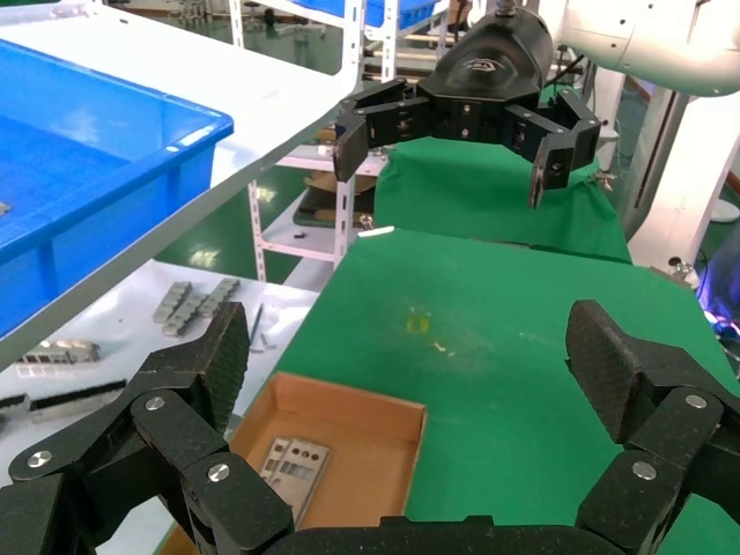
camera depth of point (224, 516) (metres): 0.075
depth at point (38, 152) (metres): 0.439
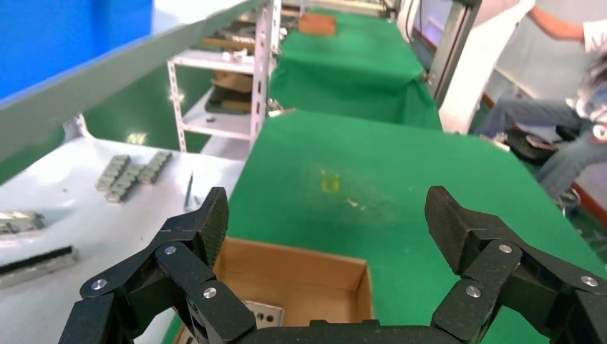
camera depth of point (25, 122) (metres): 0.148
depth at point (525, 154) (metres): 1.705
